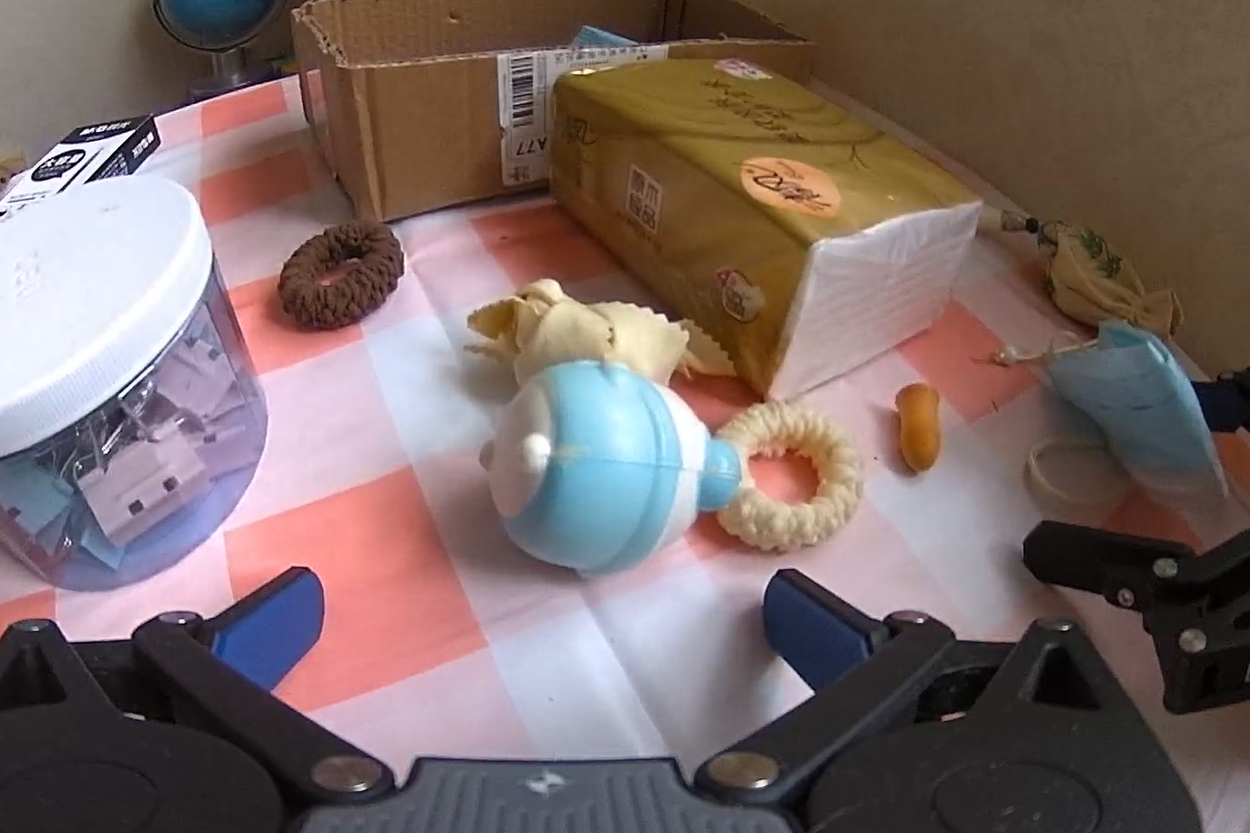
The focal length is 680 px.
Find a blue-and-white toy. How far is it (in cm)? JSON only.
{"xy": [598, 466], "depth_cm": 12.9}
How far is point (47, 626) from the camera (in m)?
0.08
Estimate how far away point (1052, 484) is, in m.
0.17
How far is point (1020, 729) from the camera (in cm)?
5.6
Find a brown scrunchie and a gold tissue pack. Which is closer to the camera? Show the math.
Brown scrunchie: at (342, 272), depth ~ 23.2 cm
Gold tissue pack: at (752, 216), depth ~ 16.9 cm
Compare the depths: 16.9 < 23.2
Closer: gold tissue pack
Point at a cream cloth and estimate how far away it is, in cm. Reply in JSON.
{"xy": [578, 331], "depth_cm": 17.0}
